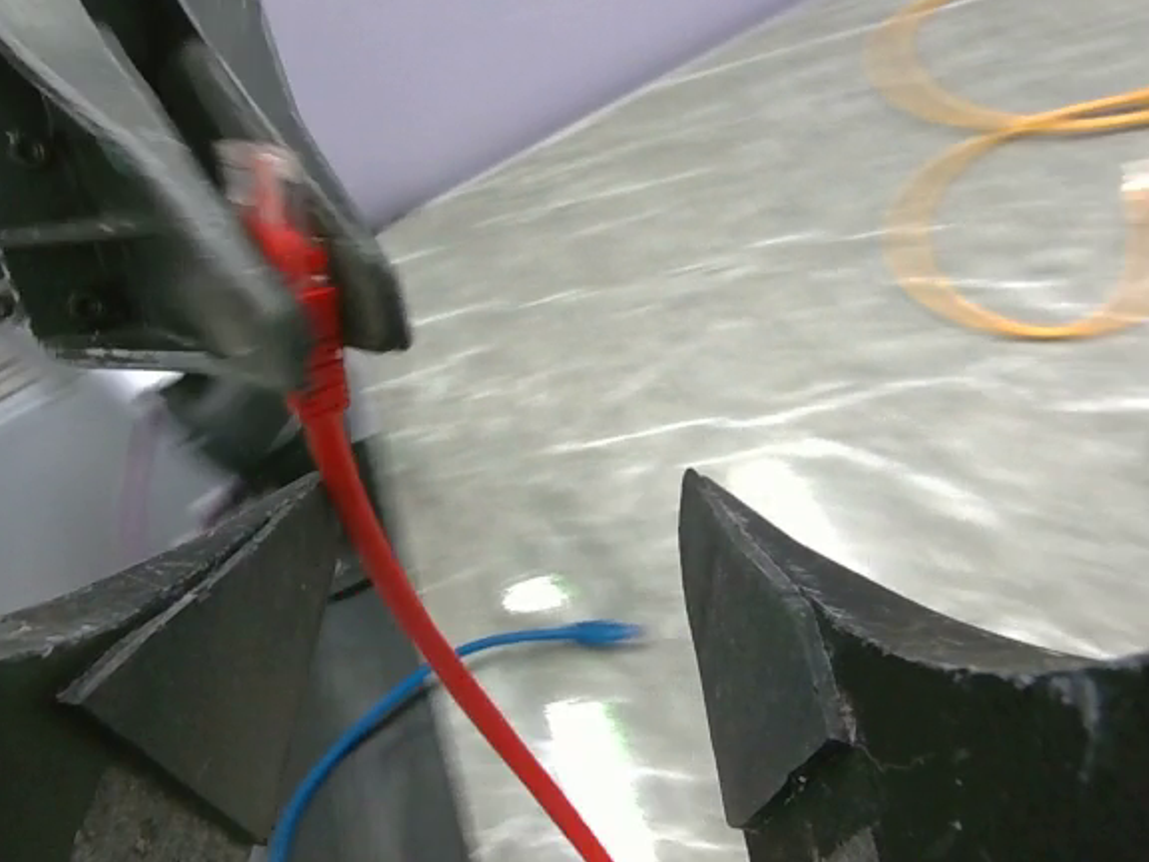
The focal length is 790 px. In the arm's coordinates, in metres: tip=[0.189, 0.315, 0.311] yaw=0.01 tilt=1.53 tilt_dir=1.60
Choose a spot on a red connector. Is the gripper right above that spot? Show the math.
Red connector: at (300, 258)
Spot straight below the gripper: (505, 492)
Offset right in the image ≈ -0.008 m
Offset up in the image ≈ 0.008 m
Image right, in the arm's axes = (cos(yaw), sin(yaw)) = (cos(0.01), sin(0.01)) = (1.000, 0.010)
Image up, in the arm's axes = (-sin(yaw), cos(yaw)) = (-0.010, 1.000)
Move = offset right · image right + offset up · image up = -0.008 · (1.000, 0.010) + 0.008 · (-0.010, 1.000) = (-0.008, 0.008) m
New position = tip + move = (0.189, 0.315) + (-0.008, 0.008) = (0.181, 0.323) m
Distance to move = √((-0.008)² + 0.008²) = 0.011 m
Lined up (within 0.02 m)? 0.011 < 0.02, so yes
